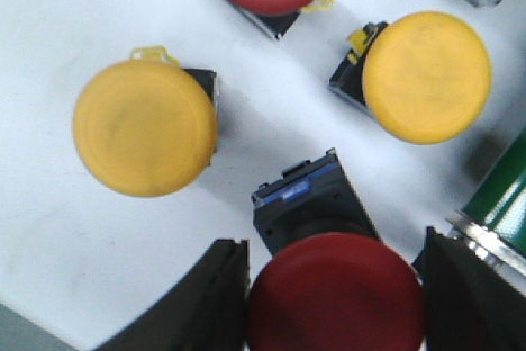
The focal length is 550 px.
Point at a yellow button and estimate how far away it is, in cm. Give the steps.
Location: (426, 72)
Edge pixels: (381, 123), (473, 30)
Span in pixels = sqrt((473 - 381)^2 + (123 - 30)^2) = 131 px
Actual span: about 3.8 cm
Depth = focal length * actual span / span in pixels = 550 * 3.8 / 131 = 16.0 cm
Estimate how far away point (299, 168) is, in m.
0.163
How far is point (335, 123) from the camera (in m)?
0.234
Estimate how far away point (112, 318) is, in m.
0.232
